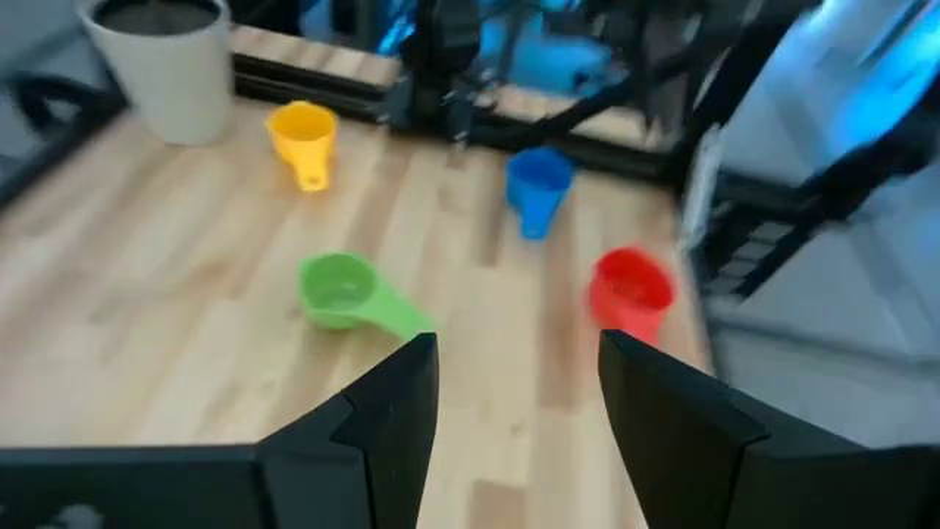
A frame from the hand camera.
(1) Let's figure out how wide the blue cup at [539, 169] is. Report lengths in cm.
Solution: 7.1 centimetres
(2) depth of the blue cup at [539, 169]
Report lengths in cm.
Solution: 60.2 centimetres
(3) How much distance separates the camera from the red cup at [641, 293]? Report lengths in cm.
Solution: 51.4 centimetres
